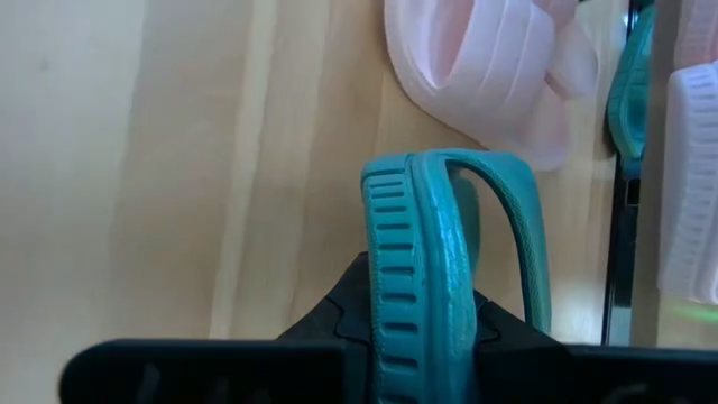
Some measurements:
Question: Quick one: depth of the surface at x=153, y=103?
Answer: 16.9 cm.

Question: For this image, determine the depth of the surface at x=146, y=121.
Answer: 16.7 cm.

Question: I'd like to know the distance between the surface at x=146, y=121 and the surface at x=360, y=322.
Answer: 15.6 cm.

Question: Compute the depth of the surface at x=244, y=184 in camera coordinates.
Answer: 19.7 cm.

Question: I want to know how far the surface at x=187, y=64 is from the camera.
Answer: 17.8 cm.

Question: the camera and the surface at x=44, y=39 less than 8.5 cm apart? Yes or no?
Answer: No.

